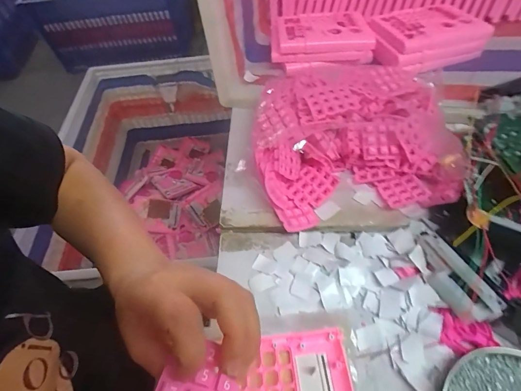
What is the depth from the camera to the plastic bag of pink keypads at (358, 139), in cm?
40.5
